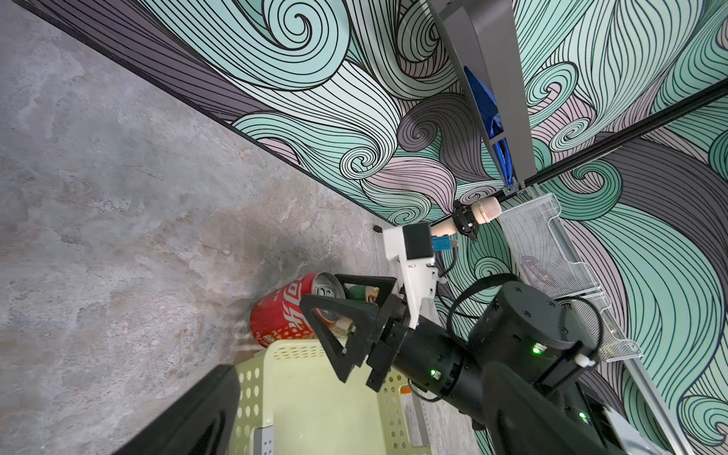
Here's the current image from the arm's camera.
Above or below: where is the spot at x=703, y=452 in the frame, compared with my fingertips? Below.
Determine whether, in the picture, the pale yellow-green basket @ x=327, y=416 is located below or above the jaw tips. Below.
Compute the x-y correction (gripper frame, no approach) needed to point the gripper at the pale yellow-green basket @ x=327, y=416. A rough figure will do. Left: 2 inches, then down: 11 inches.
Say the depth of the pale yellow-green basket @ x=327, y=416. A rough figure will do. 14 inches.
